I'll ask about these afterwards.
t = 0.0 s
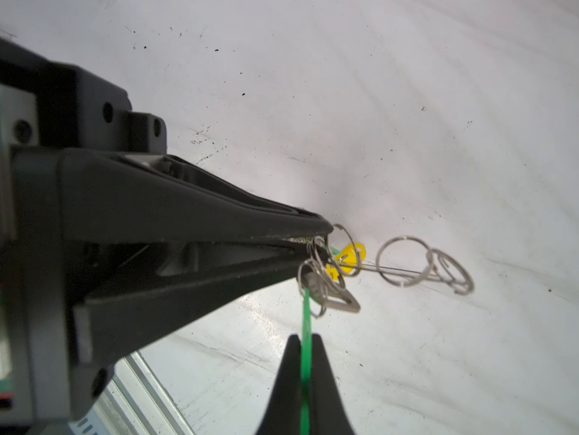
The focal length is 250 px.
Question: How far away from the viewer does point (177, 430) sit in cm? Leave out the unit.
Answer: 32.1

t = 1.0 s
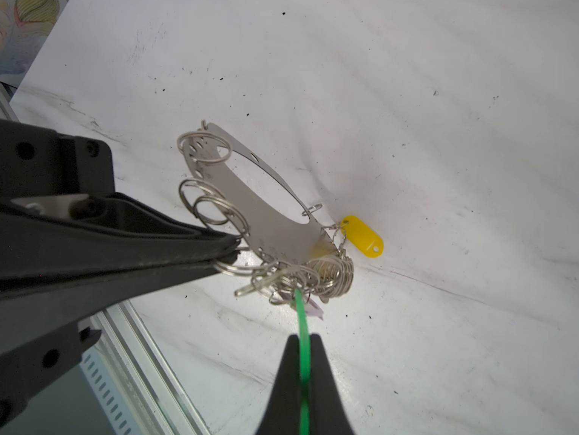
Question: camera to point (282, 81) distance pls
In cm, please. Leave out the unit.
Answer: 28.1

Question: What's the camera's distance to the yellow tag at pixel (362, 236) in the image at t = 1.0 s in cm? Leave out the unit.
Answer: 25.5

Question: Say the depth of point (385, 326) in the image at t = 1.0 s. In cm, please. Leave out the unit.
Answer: 25.0

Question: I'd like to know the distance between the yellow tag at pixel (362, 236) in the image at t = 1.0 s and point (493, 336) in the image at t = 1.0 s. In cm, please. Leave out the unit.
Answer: 13.8

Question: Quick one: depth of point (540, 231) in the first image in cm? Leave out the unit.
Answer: 25.4

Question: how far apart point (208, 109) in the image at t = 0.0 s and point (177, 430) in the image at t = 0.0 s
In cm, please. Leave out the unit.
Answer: 35.8

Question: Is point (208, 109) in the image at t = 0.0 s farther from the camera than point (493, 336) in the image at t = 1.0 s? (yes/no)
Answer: yes

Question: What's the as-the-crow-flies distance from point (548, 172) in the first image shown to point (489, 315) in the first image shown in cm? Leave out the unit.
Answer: 15.4

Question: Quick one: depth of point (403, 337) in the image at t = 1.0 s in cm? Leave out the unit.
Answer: 24.5

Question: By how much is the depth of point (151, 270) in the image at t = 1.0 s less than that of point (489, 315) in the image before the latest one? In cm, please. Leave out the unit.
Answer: 18.0

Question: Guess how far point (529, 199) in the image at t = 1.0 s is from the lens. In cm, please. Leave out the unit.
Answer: 20.9

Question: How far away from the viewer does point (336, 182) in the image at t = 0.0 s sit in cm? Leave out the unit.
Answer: 27.9

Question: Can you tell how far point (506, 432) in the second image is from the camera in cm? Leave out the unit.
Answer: 21.9

